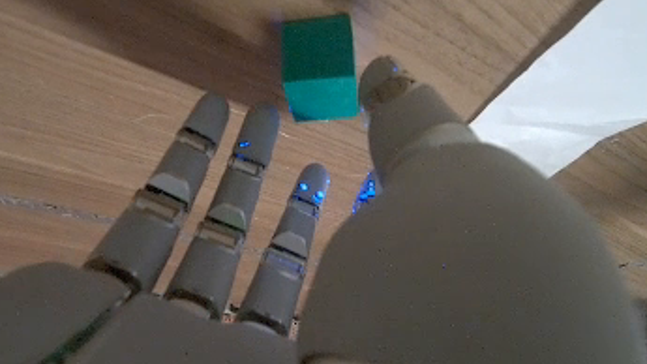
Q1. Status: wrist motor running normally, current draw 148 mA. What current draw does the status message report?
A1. 148 mA

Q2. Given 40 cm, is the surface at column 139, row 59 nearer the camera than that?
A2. yes

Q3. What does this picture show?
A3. It shows a grey robotic hand reaching toward a green cube on a wood-grain surface.

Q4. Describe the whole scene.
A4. A grey robotic hand with jointed fingers reaches over a brown wood-grain surface. A green cube sits near the tip of its thumb, and small blue lights or reflections show around the fingers. A pale white area is visible at the upper right.

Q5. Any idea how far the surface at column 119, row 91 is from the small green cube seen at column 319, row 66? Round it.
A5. roughly 10 cm

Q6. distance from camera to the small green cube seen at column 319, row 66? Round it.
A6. roughly 15 cm

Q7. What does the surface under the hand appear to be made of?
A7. It appears to be made of wood or a wood-look material.

